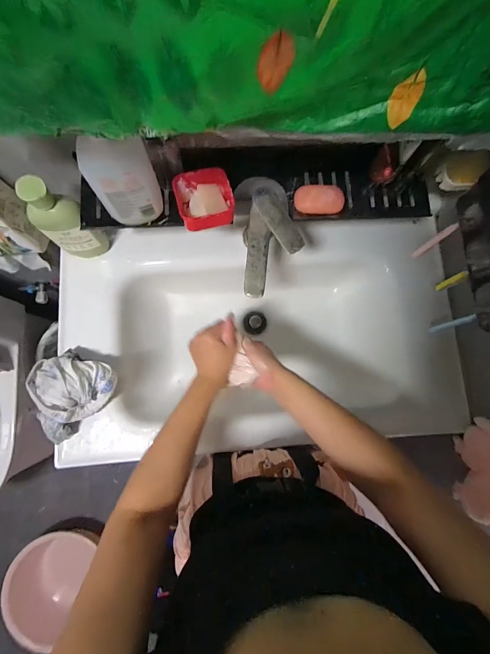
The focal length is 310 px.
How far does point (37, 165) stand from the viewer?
0.554m

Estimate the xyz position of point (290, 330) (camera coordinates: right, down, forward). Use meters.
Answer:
(0.117, 0.008, 0.787)

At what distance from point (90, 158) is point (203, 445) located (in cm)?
49.4

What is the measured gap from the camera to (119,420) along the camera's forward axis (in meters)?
0.606

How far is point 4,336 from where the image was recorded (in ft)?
3.072

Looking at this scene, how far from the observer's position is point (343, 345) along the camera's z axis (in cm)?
75.4

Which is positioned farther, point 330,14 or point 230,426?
point 230,426

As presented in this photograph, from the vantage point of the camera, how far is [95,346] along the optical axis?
26.55 inches

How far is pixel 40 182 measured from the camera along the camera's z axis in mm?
450

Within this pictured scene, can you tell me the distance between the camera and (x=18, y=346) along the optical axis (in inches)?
39.08

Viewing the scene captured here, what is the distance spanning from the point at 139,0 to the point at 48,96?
0.091 m

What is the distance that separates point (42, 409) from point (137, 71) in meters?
0.539

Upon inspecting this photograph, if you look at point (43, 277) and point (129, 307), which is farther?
point (43, 277)

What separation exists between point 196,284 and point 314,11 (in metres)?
0.618

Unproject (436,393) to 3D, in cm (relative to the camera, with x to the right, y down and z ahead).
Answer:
(40.1, 13.9, 64.6)

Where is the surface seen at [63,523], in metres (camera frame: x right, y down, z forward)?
(-0.829, 0.897, 1.404)

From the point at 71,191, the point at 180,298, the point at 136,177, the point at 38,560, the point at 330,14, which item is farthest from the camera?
the point at 38,560

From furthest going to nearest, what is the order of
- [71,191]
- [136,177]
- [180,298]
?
[180,298]
[71,191]
[136,177]

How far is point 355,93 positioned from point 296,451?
19.90 inches

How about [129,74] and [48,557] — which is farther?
[48,557]

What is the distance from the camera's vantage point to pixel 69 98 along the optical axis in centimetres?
20.6

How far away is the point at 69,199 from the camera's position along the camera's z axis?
1.640 feet

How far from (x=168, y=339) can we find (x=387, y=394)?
0.521 metres
